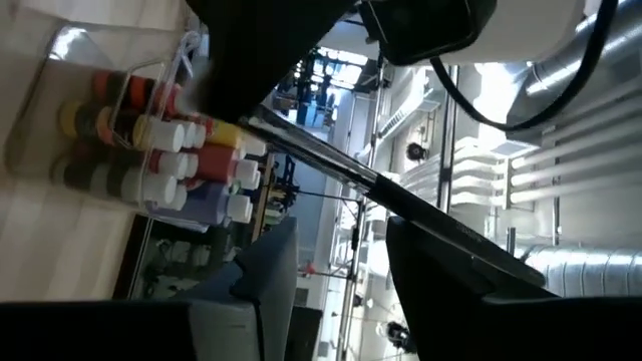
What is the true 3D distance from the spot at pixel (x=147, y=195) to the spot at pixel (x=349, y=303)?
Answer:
14.1 feet
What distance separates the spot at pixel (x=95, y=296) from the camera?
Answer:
1.3 feet
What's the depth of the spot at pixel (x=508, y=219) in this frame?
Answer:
9.2 feet
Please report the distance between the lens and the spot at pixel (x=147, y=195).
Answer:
1.0 feet
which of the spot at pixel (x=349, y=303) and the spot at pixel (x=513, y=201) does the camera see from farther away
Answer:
the spot at pixel (x=349, y=303)
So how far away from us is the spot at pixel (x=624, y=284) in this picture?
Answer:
5.5 feet
